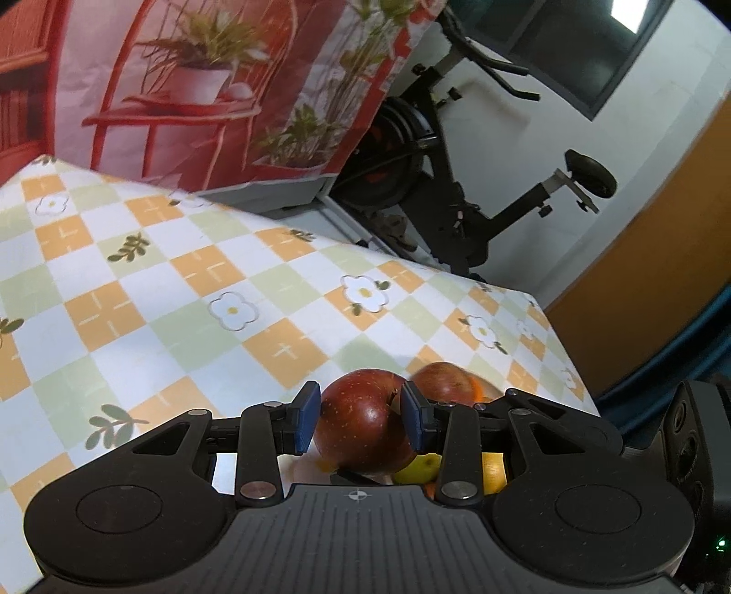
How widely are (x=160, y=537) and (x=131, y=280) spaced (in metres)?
0.264

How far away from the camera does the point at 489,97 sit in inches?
45.66

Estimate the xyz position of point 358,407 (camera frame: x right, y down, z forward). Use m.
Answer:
(0.000, 0.044, 0.152)

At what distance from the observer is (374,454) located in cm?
14.6

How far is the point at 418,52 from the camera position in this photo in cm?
102.1

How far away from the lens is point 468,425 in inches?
3.45

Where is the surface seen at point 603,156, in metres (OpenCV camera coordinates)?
(0.967, -0.603, 0.990)

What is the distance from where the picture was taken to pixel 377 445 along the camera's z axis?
0.478 feet

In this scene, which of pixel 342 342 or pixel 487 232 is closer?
pixel 342 342

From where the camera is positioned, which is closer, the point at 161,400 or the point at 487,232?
the point at 161,400

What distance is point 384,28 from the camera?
2.488 ft

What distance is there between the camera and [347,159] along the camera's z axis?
131.2cm

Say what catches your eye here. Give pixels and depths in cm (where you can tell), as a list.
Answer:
- yellow-green fruit (421, 469): 21.2 cm
- orange fruit (494, 471)
- dark red apple (366, 423): 14.8 cm
- exercise bike (458, 193): 99.0 cm

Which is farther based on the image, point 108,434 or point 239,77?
point 239,77

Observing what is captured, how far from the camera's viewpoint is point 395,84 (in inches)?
44.15

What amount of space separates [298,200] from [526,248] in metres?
0.965

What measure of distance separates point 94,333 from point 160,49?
22.42 inches

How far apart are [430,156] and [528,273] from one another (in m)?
0.663
